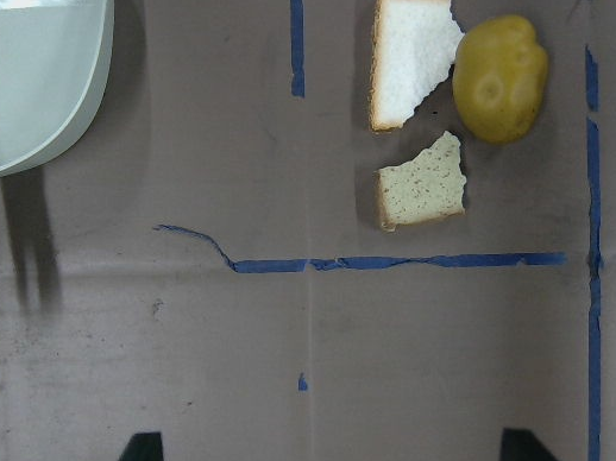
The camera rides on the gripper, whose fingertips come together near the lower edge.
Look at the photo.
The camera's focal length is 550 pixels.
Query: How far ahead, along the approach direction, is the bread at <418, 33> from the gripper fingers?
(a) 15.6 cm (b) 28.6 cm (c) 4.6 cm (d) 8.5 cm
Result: (b)
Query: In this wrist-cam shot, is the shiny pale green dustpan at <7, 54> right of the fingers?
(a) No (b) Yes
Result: (a)
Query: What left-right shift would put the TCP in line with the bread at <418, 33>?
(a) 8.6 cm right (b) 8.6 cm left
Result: (a)
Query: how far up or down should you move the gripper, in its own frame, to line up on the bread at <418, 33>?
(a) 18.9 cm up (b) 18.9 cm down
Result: (a)
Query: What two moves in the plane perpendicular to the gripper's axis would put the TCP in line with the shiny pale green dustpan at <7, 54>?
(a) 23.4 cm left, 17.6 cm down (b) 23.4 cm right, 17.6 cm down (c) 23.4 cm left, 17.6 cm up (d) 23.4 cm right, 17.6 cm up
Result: (c)
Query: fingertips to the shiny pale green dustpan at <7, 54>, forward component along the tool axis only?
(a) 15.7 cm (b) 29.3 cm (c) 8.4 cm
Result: (b)
